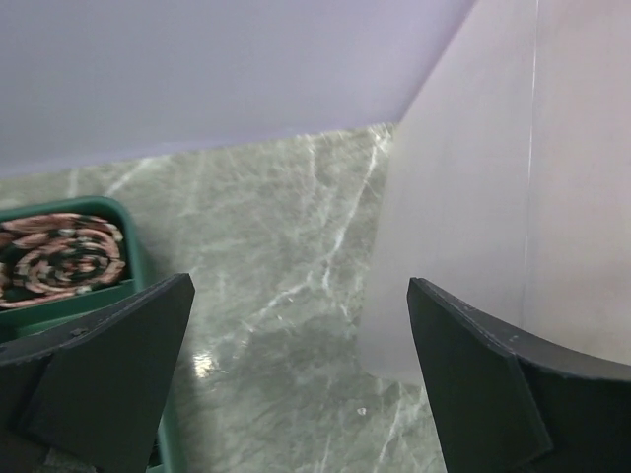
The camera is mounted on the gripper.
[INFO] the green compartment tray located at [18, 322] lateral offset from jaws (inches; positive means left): 8.8
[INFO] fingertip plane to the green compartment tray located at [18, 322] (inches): 2.1
